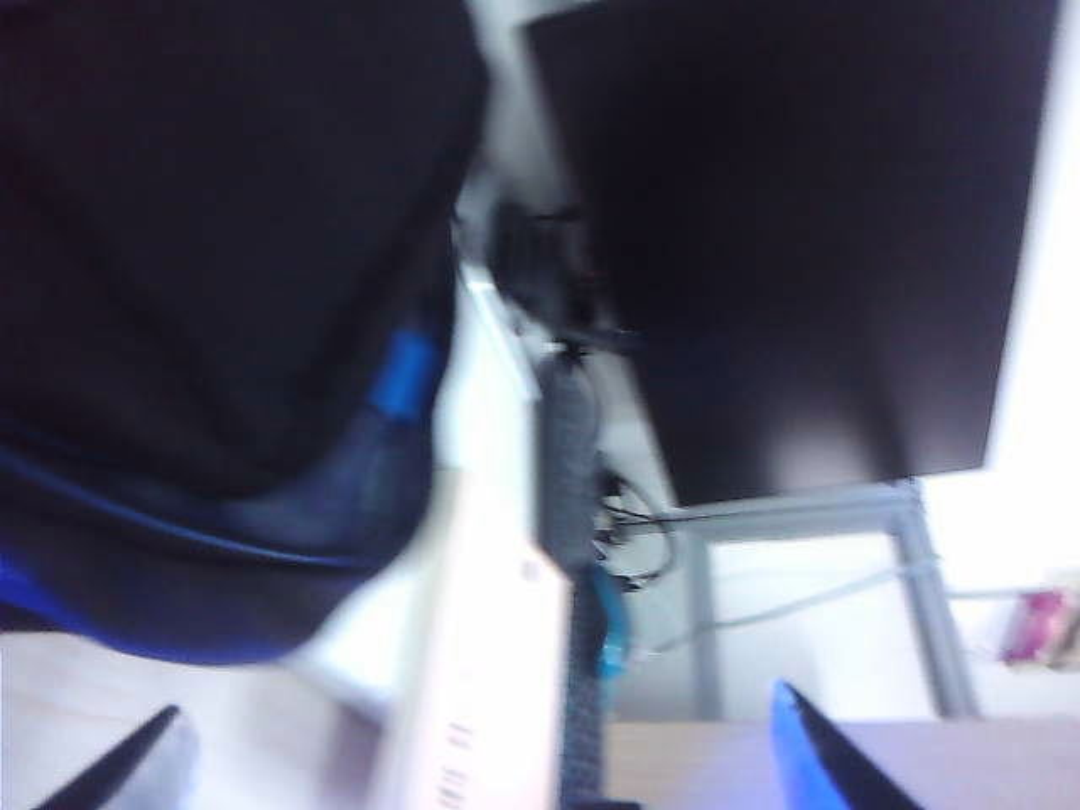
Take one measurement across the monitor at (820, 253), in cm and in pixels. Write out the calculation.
Actual size ≈ 32.1 cm
Opposite edges: (591, 253), (1020, 253)
Size in pixels = 1020 − 591 = 429 px
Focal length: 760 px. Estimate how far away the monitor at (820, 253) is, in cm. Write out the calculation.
Depth = focal length × actual size / size in pixels = 760 × 32.1 / 429 = 56.9 cm
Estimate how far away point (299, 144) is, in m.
0.253
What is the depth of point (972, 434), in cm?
72.9
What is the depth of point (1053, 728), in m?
0.710
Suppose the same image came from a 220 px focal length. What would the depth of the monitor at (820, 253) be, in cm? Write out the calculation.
Depth = focal length × actual size / size in pixels = 220 × 32.1 / 429 = 16.5 cm
